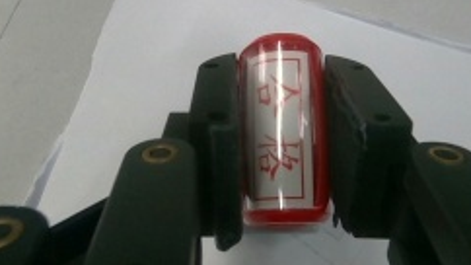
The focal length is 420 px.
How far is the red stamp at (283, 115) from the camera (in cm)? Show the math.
True span ≈ 4.8 cm
Edges: (281, 33), (287, 224)
Span in pixels = √((287 - 281)² + (224 - 33)²) = 191 px
Depth = focal length × true span / span in pixels = 420 × 4.8 / 191 = 10.6 cm
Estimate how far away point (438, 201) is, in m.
0.07
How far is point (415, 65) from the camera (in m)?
0.14
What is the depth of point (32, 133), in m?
0.14
